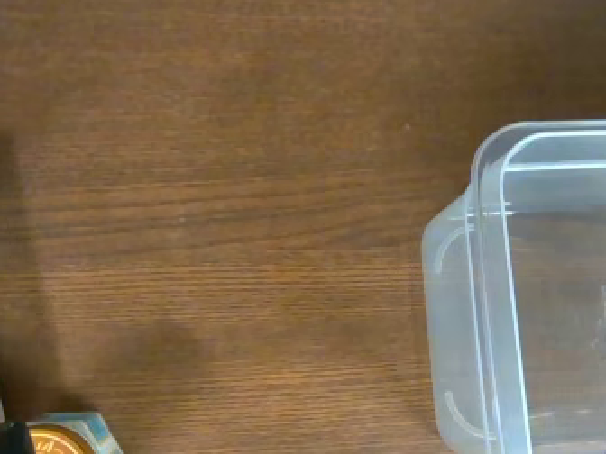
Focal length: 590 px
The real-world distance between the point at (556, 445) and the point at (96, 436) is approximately 203 mm.
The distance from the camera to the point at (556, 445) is 266 mm.
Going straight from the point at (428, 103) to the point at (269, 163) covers 86 mm.
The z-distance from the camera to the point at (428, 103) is 294 mm.
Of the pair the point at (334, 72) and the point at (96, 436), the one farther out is the point at (334, 72).
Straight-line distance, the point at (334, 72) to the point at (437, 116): 56 mm.
